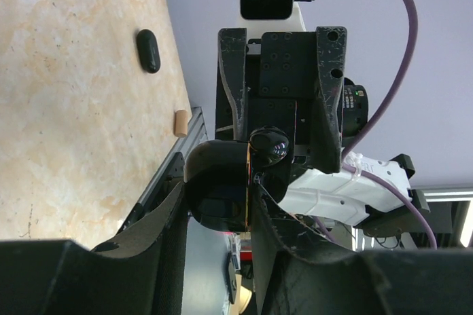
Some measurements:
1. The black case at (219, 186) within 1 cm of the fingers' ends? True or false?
False
